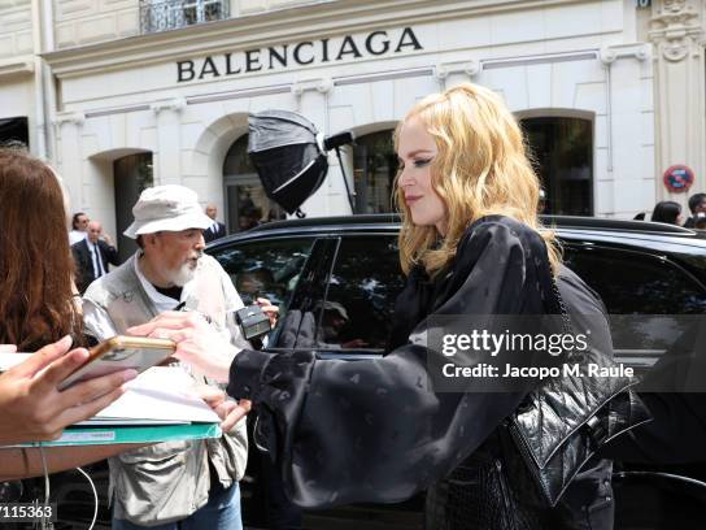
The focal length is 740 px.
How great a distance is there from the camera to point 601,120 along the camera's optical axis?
996cm

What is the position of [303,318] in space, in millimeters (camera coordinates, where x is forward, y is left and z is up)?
(2921, 197, -213)

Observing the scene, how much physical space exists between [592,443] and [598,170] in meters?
9.21

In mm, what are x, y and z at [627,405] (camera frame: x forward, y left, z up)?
(1558, -580, -297)

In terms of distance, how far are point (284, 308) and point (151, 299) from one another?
0.80m

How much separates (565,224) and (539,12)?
27.7ft

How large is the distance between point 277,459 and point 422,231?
65cm

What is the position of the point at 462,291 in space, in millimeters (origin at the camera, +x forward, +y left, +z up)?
(1261, -187, -45)

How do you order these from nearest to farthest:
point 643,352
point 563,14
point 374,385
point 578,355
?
point 374,385
point 578,355
point 643,352
point 563,14

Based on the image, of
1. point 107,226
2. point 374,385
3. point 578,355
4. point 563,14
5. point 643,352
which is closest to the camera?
point 374,385

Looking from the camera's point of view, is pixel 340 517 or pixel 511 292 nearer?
pixel 511 292

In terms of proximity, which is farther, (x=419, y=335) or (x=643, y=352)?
(x=643, y=352)

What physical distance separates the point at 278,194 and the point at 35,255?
2724 mm

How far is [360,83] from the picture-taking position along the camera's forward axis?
440 inches

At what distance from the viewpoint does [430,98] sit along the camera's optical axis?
1.53m

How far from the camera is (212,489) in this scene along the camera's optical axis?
228cm

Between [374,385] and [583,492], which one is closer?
[374,385]

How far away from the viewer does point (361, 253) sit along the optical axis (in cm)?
291

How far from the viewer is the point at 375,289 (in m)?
2.83

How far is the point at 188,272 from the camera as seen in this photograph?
2.52m

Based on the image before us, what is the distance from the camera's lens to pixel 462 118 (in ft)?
4.76

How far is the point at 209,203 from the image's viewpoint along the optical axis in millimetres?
11836

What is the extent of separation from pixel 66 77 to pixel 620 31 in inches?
378
